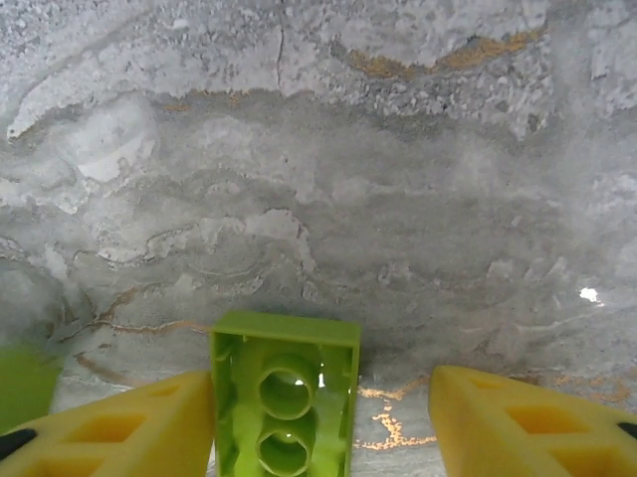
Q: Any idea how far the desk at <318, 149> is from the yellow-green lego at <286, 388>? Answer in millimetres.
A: 54 mm
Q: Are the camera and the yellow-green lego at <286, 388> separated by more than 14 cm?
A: No
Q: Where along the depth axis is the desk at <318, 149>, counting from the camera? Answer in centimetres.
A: 8.3 cm
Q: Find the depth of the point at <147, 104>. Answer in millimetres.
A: 87 mm
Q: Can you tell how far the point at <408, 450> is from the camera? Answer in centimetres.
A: 9.8 cm
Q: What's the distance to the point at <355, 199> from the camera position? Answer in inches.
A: 3.3 in
